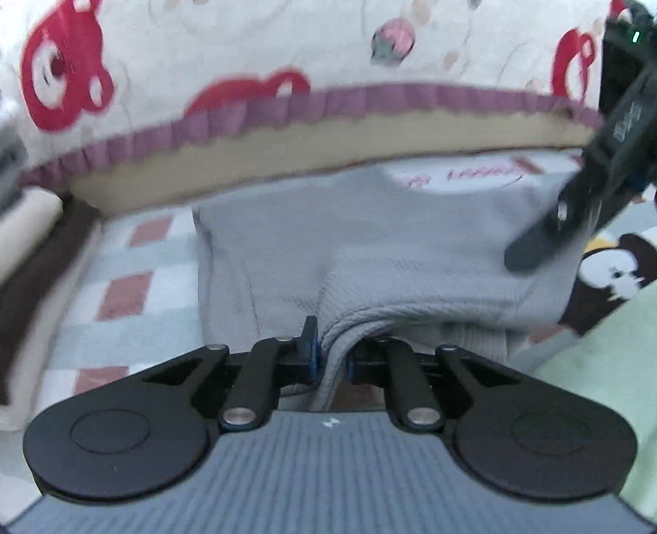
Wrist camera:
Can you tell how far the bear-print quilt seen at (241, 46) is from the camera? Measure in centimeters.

34.8

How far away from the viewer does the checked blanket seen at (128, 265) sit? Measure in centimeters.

34.6

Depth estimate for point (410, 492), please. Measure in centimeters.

4.3

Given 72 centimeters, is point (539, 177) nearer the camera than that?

yes

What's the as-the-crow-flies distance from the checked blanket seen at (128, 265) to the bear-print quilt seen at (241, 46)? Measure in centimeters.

33.4

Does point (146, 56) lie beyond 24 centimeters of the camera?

yes

